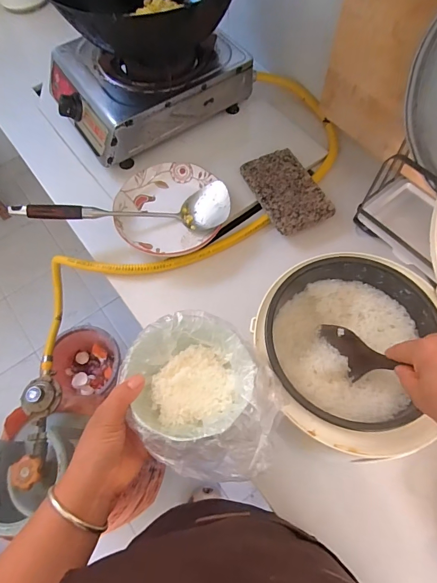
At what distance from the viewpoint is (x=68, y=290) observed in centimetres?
157.6

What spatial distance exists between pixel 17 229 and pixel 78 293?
0.428 meters

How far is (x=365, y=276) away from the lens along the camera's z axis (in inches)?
19.38

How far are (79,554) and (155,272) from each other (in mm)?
434

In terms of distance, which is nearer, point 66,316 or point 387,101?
point 387,101

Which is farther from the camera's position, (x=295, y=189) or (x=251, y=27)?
(x=251, y=27)

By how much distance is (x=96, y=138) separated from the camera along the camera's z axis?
74.8 centimetres

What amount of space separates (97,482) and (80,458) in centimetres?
2.9

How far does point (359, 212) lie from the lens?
68.7cm

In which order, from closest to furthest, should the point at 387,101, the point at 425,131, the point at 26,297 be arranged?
the point at 425,131 → the point at 387,101 → the point at 26,297

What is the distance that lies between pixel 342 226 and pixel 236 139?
310 millimetres

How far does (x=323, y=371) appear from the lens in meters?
0.442

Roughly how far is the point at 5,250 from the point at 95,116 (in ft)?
3.805

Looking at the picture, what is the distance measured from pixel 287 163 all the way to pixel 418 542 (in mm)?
646

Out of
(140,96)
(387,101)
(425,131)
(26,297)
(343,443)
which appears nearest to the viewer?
(343,443)

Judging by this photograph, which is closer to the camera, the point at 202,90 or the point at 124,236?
the point at 124,236

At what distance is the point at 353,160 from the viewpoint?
0.761m

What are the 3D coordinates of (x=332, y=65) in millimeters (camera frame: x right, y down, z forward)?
(209, -414, 680)

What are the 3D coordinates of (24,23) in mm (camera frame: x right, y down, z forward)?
(-586, -808, 1117)

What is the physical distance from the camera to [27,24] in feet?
3.698

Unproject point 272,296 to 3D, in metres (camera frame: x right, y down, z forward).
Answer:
(0.066, 0.006, 0.456)

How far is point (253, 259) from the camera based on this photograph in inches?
27.20

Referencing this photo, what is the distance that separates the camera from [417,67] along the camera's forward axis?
0.501 metres
